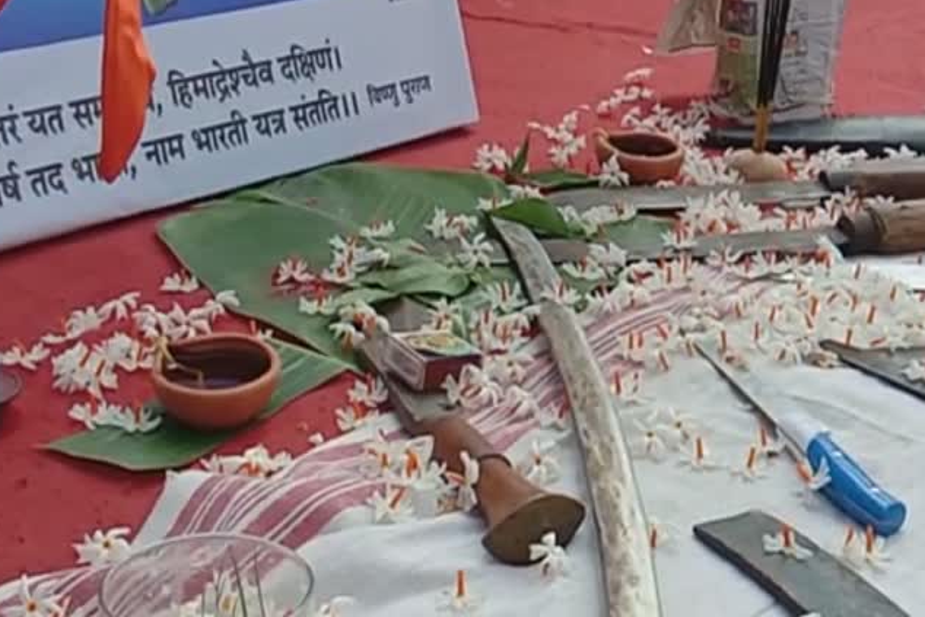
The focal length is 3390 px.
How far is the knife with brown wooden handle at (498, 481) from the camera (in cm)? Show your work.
Edges: (378, 373), (580, 524)
Actual size ≈ 13.6 cm
Apparent size = sqrt((580 - 378)^2 + (524 - 373)^2) = 252 px
Depth = focal length * actual size / apparent size = 3390 * 13.6 / 252 = 183.0 cm
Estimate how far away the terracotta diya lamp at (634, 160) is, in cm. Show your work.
Edges: (597, 155), (684, 155)
Actual size ≈ 6.0 cm
Apparent size = 684 - 597 = 87 px
Depth = focal length * actual size / apparent size = 3390 * 6.0 / 87 = 233.8 cm
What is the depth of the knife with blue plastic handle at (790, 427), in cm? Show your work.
Edges: (694, 342), (895, 535)
Actual size ≈ 15.5 cm
Apparent size = sqrt((895 - 694)^2 + (535 - 342)^2) = 279 px
Depth = focal length * actual size / apparent size = 3390 * 15.5 / 279 = 188.3 cm
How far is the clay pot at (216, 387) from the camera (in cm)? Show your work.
Edges: (150, 379), (279, 379)
Actual size ≈ 7.5 cm
Apparent size = 279 - 150 = 129 px
Depth = focal length * actual size / apparent size = 3390 * 7.5 / 129 = 197.1 cm
